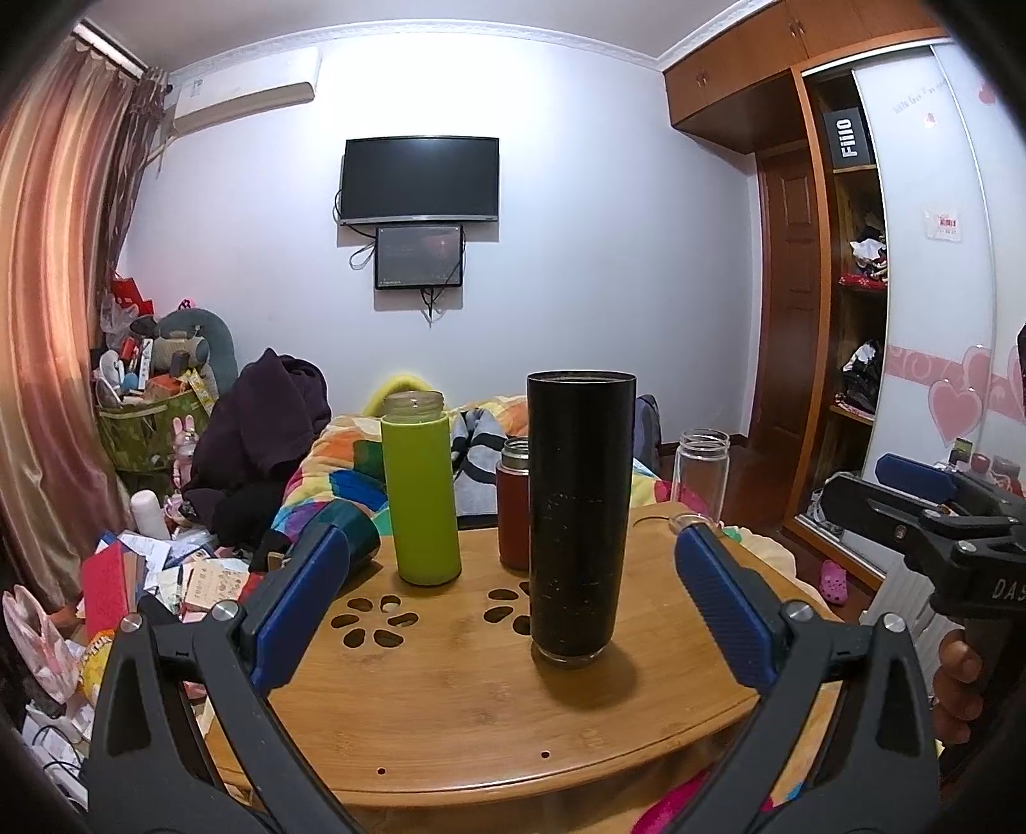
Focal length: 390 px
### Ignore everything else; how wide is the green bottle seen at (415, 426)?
5.9 centimetres

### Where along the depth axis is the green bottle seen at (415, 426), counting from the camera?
31.7 centimetres

